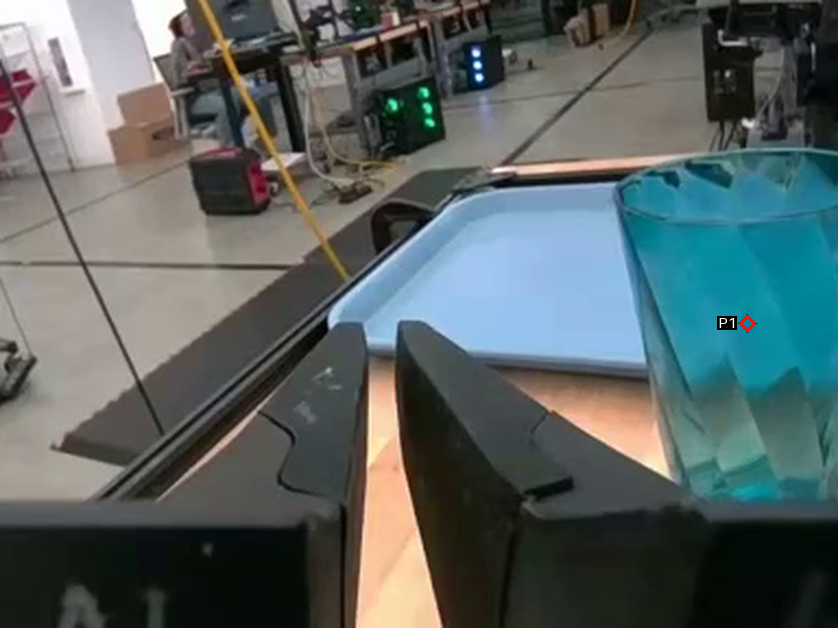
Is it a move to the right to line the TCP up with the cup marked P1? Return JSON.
{"estimate": true}

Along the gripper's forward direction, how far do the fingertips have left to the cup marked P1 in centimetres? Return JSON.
{"estimate_cm": 10.4}

